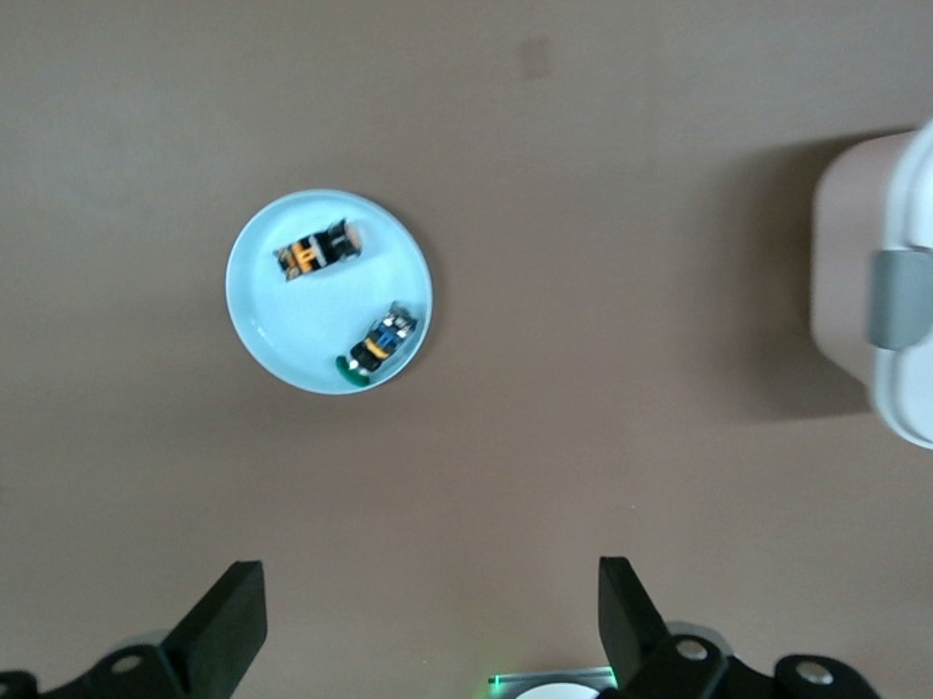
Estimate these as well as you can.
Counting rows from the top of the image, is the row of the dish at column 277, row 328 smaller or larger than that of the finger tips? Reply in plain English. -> The row number is smaller for the dish at column 277, row 328.
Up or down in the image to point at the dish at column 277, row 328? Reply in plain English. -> To be aimed dead at the dish, I should move in my camera view up.
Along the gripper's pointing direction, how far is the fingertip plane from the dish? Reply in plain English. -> In the pointing direction, the distance still to close between the jaws and the dish is 0.375 metres.
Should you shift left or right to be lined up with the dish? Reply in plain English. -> From the hand's current position, the dish is to the left.
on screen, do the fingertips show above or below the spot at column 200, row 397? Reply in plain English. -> The fingertips appear below the spot at column 200, row 397 in the image.
